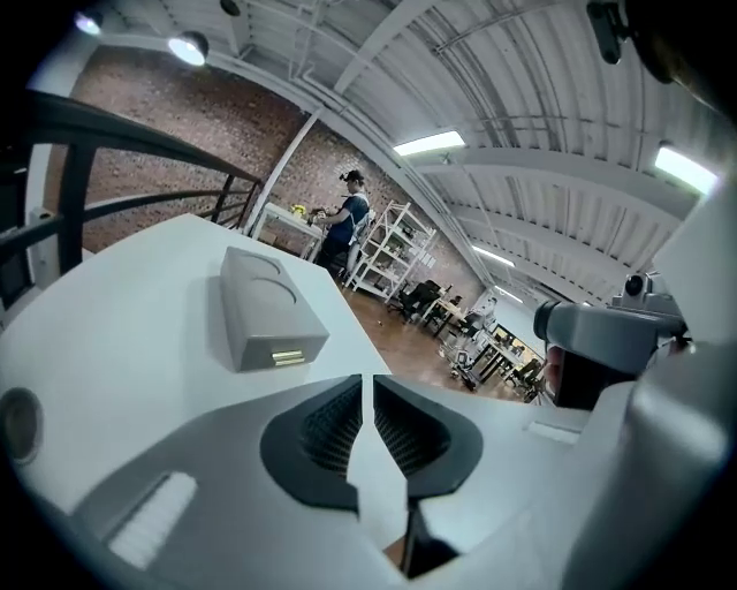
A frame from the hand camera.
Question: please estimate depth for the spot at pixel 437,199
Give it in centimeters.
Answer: The depth is 309.1 cm.

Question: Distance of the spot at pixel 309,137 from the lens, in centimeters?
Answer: The spot at pixel 309,137 sits about 207.1 cm away.

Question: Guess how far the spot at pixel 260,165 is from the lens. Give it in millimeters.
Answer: It's about 1992 mm away.

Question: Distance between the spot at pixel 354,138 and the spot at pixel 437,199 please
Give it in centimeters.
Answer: approx 191.0 cm

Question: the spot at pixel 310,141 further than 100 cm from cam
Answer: Yep.

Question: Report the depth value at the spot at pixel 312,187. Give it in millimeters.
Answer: The spot at pixel 312,187 sits about 2486 mm away.

